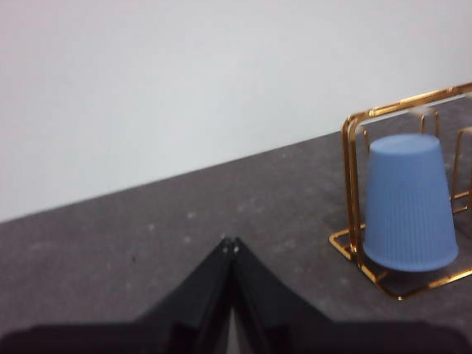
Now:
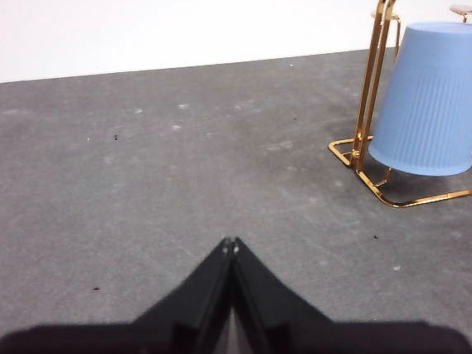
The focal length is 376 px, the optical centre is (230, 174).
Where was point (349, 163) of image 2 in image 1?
[350, 257]
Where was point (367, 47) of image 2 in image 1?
hidden
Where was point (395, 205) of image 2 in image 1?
[399, 297]
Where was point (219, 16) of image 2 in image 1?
[212, 124]
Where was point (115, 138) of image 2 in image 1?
[133, 260]
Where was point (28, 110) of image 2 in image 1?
[51, 242]
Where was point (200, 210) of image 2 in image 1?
hidden
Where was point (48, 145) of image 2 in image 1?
[73, 278]
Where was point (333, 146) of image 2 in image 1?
[333, 239]
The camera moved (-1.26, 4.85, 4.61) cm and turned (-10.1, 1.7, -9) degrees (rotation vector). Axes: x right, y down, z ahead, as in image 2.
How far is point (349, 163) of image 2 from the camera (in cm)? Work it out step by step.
In image 1: (350, 257)
Lens distortion: small
Corrected for the turn = (350, 257) rotated by (10.1, -1.7, 9) degrees = (326, 205)
Shift in y = 205 - 163 = 42 px
Pixels from centre = 205 - 174 = 31 px
Depth = (focal length * move down - pixels from centre * move ahead) / shift = (376 * 4.85 - 31 * 4.61) / 42 = (1823.6 - 142.91) / 42 = 1680.69 / 42 = 40.0 cm
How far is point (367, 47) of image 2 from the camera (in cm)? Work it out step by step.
In image 1: hidden, so can't triangulate
Depth: about 78.0 cm
